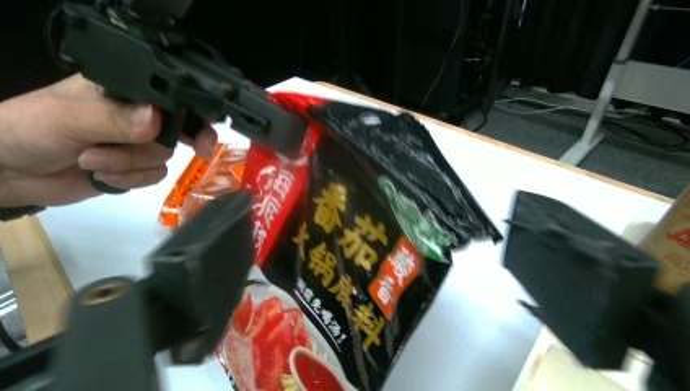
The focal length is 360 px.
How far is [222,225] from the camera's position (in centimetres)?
7.5

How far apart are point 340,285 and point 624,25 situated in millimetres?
2194

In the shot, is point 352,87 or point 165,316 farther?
point 352,87

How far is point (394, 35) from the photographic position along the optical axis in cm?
150.0

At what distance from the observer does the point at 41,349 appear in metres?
0.05

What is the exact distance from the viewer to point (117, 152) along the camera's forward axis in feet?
0.69

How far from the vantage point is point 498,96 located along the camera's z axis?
2038 millimetres

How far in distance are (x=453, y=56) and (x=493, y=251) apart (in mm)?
1390

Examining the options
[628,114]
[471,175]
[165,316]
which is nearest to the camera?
[165,316]

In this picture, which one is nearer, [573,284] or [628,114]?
[573,284]

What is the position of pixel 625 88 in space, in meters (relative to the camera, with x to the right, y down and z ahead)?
(1.127, -0.425, 1.405)

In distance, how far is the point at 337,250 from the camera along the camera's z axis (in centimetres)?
16.1

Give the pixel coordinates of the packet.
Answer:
(358, 245)

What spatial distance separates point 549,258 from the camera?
2.91 inches

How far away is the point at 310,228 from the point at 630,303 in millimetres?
132

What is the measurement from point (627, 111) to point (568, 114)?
0.26 m

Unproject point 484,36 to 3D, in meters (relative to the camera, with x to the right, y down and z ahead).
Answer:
(0.698, -0.790, 1.757)

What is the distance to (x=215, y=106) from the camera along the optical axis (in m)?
0.18
